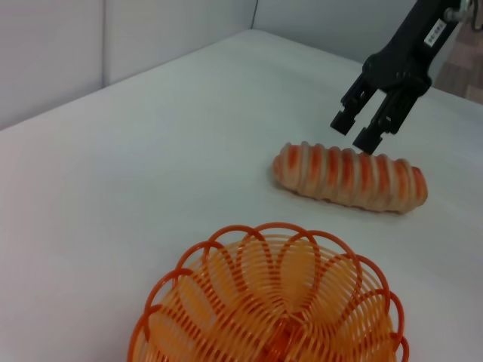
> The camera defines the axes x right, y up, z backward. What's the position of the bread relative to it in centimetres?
(9.7, 0.5, -39.0)
